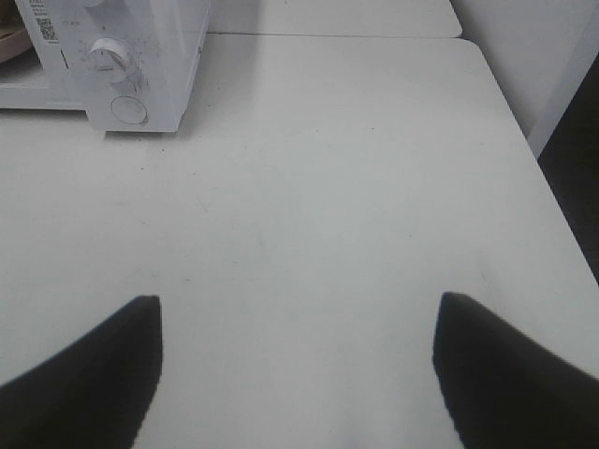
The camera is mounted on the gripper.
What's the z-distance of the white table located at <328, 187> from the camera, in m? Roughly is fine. 0.49
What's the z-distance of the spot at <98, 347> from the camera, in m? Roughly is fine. 0.09
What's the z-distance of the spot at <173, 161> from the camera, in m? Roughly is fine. 0.51
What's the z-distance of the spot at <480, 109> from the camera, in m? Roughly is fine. 0.59
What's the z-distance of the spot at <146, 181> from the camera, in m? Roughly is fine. 0.49
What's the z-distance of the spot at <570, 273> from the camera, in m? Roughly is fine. 0.43
